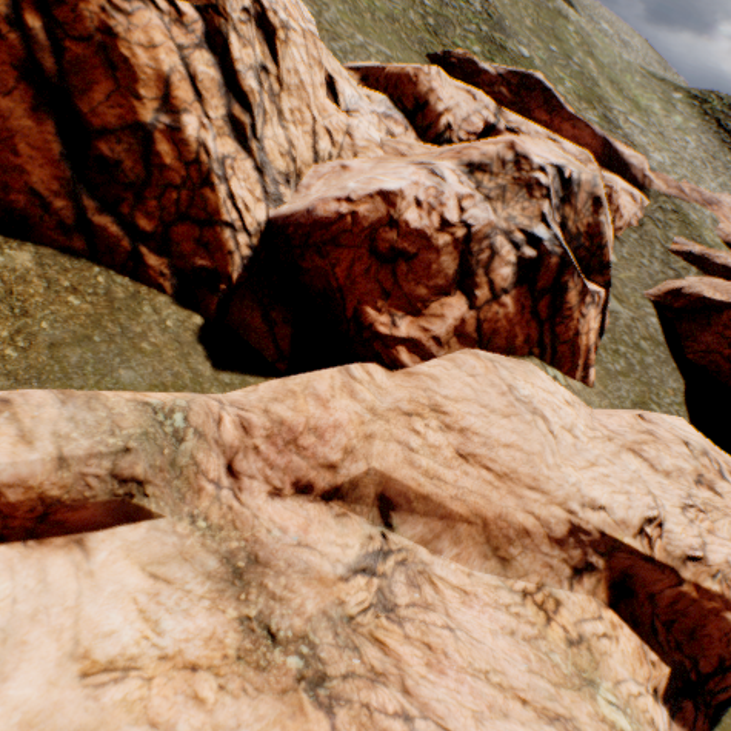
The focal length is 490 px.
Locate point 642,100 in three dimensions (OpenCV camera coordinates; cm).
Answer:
(2736, -2579, 5183)

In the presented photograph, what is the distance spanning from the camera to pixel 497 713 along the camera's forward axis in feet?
26.3

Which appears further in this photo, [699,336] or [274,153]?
[699,336]

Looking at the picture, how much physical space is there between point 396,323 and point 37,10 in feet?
40.8

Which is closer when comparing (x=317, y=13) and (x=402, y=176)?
(x=402, y=176)

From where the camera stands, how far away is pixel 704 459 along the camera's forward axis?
16.9m

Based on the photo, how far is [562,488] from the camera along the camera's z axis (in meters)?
13.7

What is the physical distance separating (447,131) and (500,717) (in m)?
25.6

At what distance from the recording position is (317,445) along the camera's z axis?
12.7 metres

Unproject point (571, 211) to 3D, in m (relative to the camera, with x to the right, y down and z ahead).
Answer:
(8.18, -5.98, 20.33)

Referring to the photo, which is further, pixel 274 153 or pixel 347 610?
pixel 274 153

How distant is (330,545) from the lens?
1092 centimetres

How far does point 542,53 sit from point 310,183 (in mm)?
37320

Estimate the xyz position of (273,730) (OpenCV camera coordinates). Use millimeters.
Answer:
(-1434, 5673, 7096)

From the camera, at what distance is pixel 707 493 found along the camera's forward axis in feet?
51.9

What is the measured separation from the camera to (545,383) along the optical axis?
55.2 ft

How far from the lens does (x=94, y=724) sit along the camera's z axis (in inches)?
266

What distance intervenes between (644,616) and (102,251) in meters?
17.9

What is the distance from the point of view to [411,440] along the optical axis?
13193mm

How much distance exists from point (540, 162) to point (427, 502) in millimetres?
13926

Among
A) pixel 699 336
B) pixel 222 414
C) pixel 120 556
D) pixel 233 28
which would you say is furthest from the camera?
pixel 699 336

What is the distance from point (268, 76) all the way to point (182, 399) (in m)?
12.0

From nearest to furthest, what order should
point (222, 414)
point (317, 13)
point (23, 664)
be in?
1. point (23, 664)
2. point (222, 414)
3. point (317, 13)
